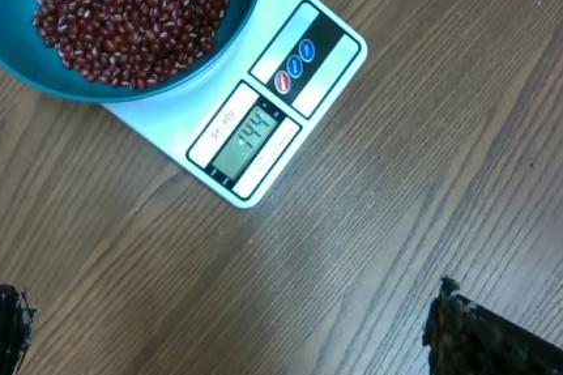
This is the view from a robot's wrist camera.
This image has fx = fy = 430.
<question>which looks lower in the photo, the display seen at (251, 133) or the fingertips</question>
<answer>the fingertips</answer>
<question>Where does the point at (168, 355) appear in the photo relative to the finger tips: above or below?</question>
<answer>below</answer>
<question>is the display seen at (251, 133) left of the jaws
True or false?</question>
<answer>false</answer>
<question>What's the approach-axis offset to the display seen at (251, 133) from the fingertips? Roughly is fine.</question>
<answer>8in</answer>
